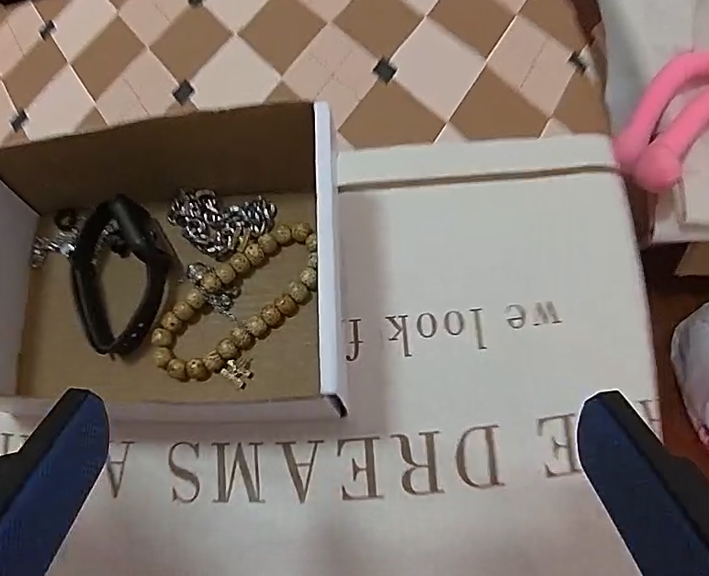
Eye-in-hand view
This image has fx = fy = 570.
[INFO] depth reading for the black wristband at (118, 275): 28cm.
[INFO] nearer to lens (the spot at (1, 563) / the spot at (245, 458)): The spot at (1, 563).
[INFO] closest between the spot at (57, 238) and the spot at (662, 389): The spot at (57, 238).
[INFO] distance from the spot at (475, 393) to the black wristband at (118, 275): 19cm.
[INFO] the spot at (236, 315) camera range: 27cm.
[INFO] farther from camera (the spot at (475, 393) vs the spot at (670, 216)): The spot at (670, 216).
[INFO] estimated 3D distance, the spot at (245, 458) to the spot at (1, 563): 19cm.
